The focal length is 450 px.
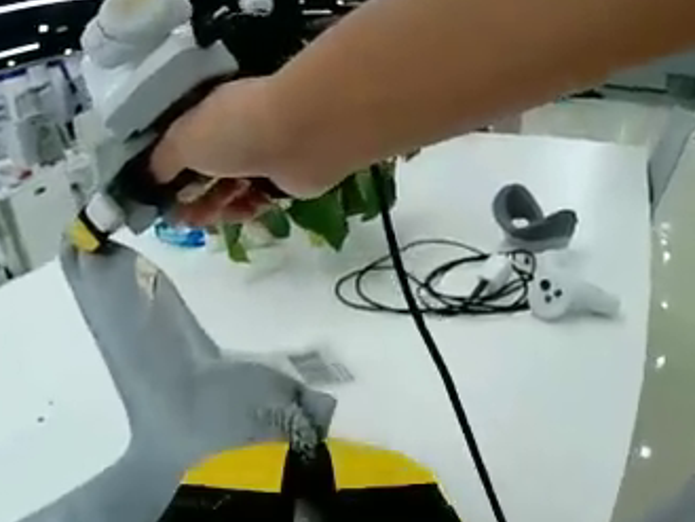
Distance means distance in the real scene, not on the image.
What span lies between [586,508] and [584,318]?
309 mm

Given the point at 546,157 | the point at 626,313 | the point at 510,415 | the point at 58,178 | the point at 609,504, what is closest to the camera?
the point at 609,504

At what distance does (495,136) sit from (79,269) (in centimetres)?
167.0

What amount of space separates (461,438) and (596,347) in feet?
0.745

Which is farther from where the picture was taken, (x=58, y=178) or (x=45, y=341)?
(x=58, y=178)

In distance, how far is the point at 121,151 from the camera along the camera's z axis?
0.232 m

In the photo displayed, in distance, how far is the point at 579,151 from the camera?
4.486 ft

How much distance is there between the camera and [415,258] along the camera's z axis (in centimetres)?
78.0

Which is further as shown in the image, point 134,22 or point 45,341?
point 45,341

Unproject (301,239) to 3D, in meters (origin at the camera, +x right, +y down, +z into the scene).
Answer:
(-0.095, -0.043, 0.916)

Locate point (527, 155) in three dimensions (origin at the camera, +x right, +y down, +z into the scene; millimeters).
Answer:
(591, -340, 1361)

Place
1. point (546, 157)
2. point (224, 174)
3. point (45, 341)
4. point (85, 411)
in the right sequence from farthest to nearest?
1. point (546, 157)
2. point (45, 341)
3. point (85, 411)
4. point (224, 174)

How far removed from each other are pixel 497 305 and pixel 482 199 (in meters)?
0.471

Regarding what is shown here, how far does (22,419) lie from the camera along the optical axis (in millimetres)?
454

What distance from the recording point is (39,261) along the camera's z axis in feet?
7.640

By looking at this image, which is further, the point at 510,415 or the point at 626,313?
the point at 626,313

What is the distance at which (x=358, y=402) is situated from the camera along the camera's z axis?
1.573 feet

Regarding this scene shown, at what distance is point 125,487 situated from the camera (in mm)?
372

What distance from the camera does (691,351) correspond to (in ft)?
5.570

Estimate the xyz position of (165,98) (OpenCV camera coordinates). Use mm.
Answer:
(-97, -87, 216)

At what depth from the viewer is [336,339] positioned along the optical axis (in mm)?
593

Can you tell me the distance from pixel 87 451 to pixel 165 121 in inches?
15.79

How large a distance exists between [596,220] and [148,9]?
905 millimetres
